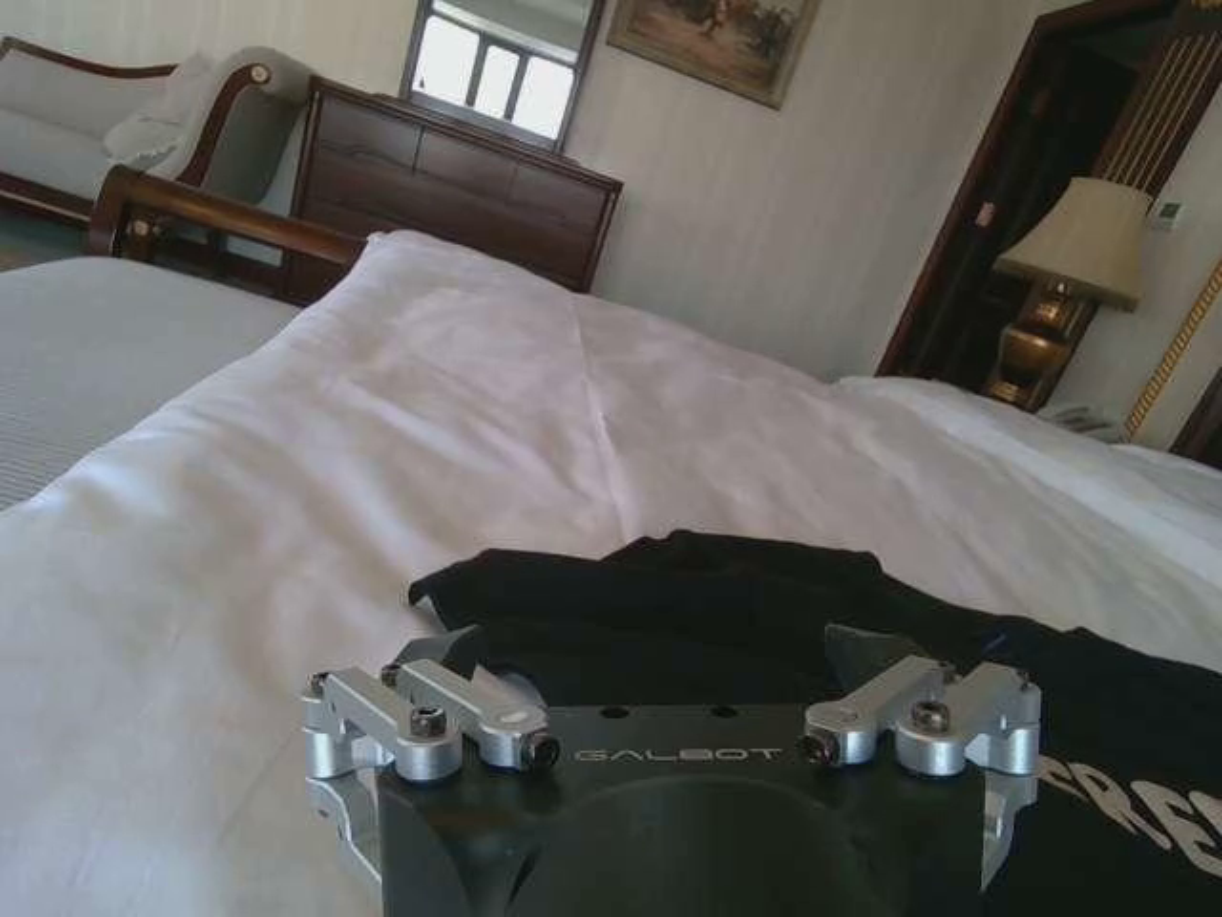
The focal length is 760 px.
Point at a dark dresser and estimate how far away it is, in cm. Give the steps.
Location: (388, 163)
Edge pixels: (304, 147), (606, 229)
Size in pixels = sqrt((606 - 304)**2 + (229 - 147)**2) = 313 px
Real size ~ 111.5 cm
Distance from the camera = focal length * real size / size in pixels = 760 * 111.5 / 313 = 270.7 cm
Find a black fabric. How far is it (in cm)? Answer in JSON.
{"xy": [684, 619], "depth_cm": 35.9}
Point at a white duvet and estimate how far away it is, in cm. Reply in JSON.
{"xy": [455, 405], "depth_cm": 59.6}
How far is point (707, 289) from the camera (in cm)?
348.8
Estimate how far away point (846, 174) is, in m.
3.378
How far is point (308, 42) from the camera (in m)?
2.932
